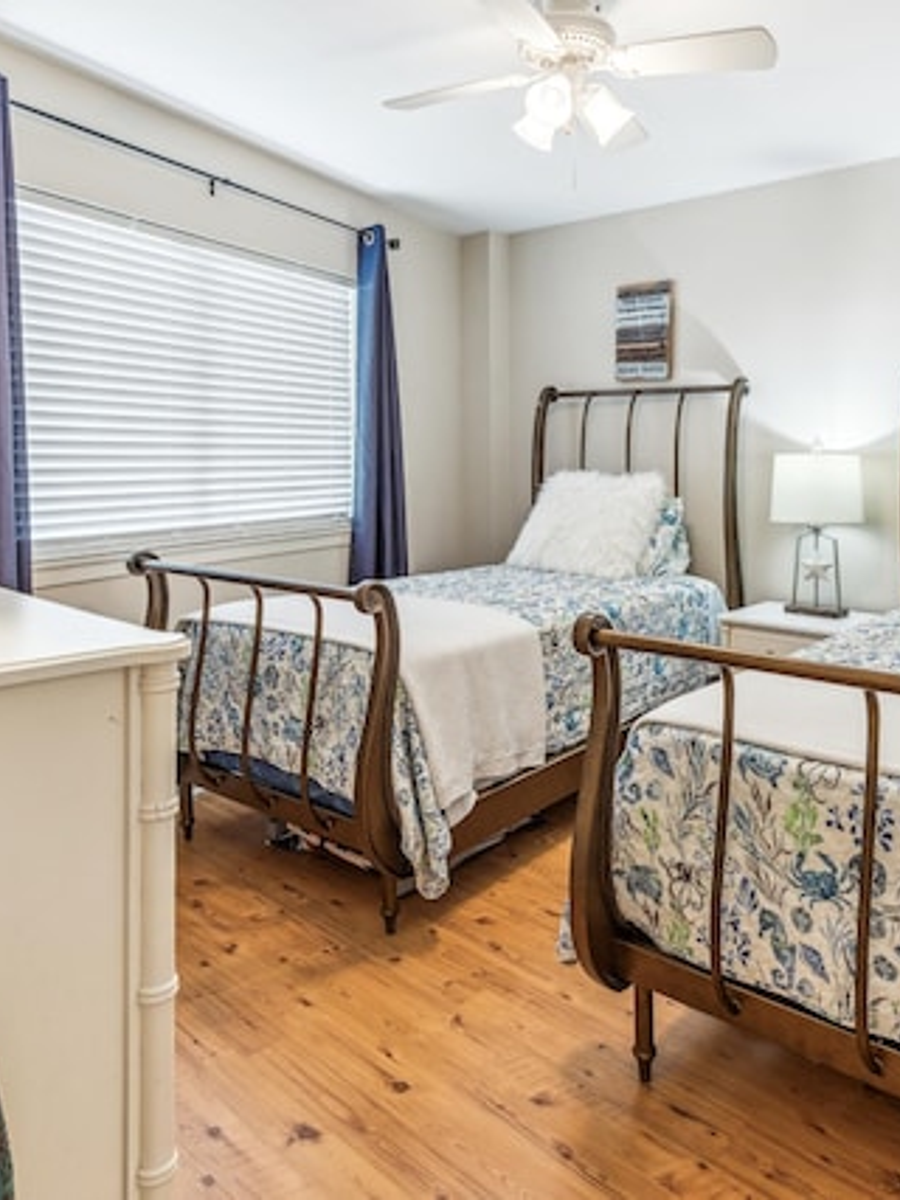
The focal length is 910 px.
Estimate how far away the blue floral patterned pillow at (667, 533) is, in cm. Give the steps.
Opposite edges: (681, 498), (662, 576)
Real size ≈ 33.6 cm
Size in the image = √((681 − 662)² + (576 − 498)²) = 80 px
Depth = focal length × real size ÷ size in the image = 910 × 33.6 ÷ 80 = 382.2 cm
